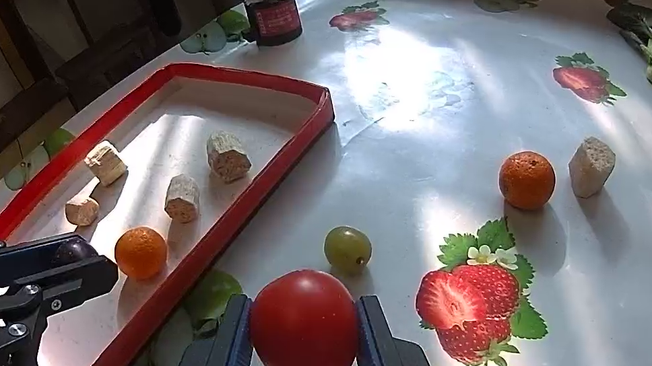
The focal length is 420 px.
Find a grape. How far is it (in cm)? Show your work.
Location: (347, 248)
Endpoints: (325, 239), (369, 260)
Apparent size = √((369 − 325)² + (260 − 239)²) = 49 px
True size ≈ 2.7 cm
Distance from the camera = focal length × true size / apparent size = 420 × 2.7 / 49 = 23.1 cm
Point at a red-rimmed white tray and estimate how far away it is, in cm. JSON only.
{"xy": [160, 127], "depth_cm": 37.8}
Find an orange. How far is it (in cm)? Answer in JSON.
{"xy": [527, 175], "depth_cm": 21.9}
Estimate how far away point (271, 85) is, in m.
0.351
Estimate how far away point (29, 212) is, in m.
0.321
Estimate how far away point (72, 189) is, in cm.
34.5
